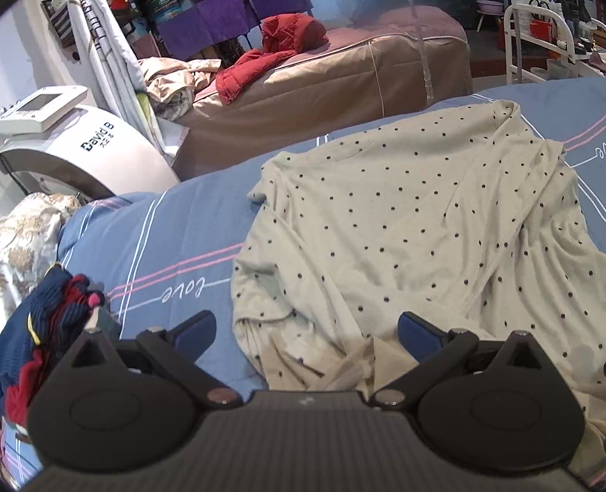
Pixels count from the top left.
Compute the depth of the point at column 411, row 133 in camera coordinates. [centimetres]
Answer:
The distance between the lens and the point at column 411, row 133 is 31.1 cm.
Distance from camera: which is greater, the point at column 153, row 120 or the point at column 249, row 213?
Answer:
When the point at column 153, row 120 and the point at column 249, row 213 are compared by camera distance, the farther is the point at column 153, row 120.
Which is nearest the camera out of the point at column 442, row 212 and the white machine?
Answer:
Between the white machine and the point at column 442, row 212, the nearer to the camera turns out to be the point at column 442, row 212.
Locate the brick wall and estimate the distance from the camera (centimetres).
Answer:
The camera can't see the brick wall from here.
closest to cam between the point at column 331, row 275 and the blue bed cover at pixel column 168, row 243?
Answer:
Weighing the point at column 331, row 275 against the blue bed cover at pixel column 168, row 243 for camera distance, the nearer is the point at column 331, row 275.
